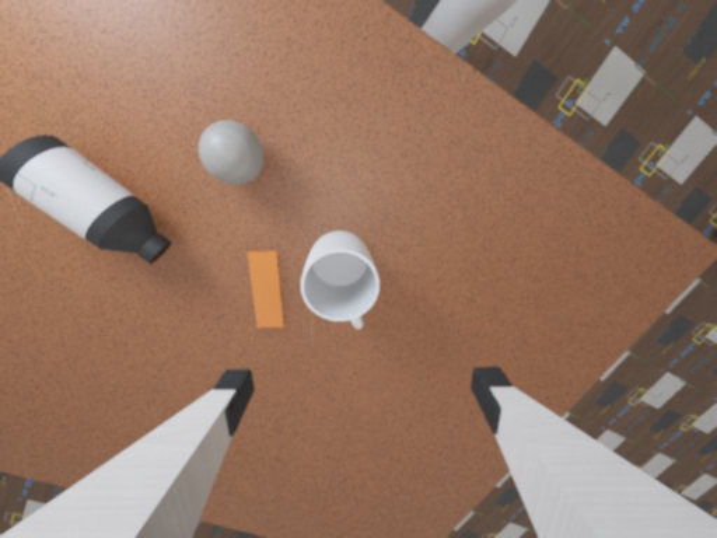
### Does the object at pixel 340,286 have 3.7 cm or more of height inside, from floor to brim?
Yes

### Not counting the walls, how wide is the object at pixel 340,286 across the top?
About 6.9 cm

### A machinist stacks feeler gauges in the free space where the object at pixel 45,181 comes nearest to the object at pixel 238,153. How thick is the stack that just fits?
About 7.6 cm

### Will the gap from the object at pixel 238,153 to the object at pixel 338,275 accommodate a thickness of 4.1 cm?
Yes

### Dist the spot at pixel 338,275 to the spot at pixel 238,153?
About 16.6 cm

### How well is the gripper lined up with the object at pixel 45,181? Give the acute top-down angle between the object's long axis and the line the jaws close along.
About 45 degrees

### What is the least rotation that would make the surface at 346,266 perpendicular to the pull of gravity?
About 0 degrees

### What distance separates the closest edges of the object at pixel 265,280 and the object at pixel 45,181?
About 7.5 cm

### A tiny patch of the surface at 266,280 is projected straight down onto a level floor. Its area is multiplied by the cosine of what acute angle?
About 0 degrees

